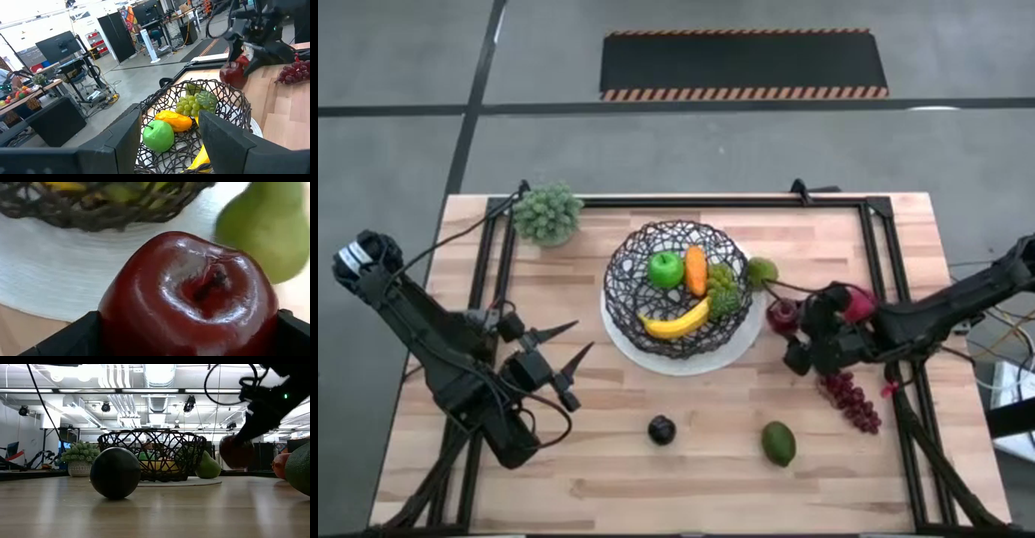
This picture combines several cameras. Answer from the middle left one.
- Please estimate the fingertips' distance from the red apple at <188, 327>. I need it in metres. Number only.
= 0.026
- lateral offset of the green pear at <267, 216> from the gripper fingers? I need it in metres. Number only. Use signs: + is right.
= 0.058
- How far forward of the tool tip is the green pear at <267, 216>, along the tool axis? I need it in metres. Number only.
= 0.097
